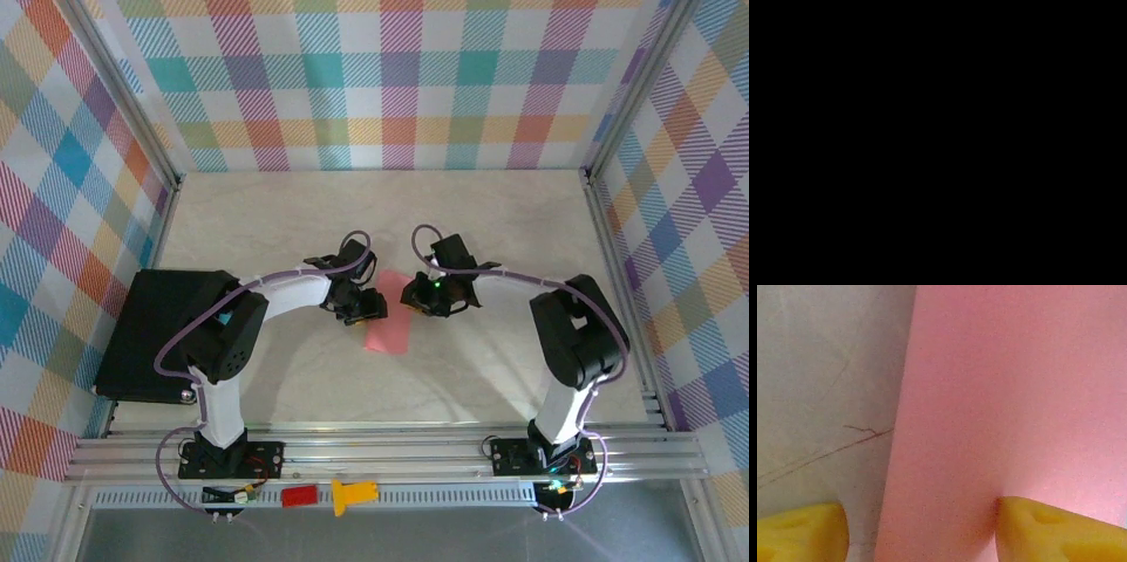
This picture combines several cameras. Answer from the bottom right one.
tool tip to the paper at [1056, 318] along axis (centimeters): 1.6
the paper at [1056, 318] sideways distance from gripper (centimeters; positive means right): +3.0
